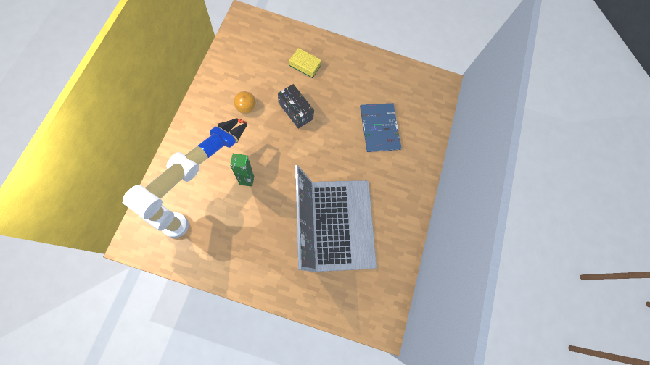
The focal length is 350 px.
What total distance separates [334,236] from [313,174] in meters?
0.234

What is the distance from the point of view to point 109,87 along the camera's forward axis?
1113 millimetres

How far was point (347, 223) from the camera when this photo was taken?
3.946ft

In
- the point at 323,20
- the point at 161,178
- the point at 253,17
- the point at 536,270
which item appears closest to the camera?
the point at 161,178

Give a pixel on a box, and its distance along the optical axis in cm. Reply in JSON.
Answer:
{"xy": [295, 106], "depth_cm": 124.4}

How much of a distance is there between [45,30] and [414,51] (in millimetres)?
2204

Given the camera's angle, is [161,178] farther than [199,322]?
No

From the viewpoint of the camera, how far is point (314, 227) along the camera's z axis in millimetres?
1189

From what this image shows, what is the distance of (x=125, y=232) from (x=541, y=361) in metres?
1.993

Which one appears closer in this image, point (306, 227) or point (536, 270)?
point (306, 227)

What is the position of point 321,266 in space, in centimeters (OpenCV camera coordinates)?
(-1.1, 27.3, 115.4)

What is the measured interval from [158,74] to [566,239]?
2212 mm

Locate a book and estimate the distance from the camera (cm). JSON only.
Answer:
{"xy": [380, 127], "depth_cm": 132.0}

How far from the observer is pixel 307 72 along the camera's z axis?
4.426 feet

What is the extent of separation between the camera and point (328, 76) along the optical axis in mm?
1375

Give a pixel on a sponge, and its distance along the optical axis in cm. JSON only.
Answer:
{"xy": [305, 62], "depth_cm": 133.9}

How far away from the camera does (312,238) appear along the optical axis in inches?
45.01

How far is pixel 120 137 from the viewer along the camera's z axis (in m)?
1.251

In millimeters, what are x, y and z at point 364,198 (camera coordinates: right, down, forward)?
(138, 54, 1234)

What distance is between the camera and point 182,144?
48.87 inches
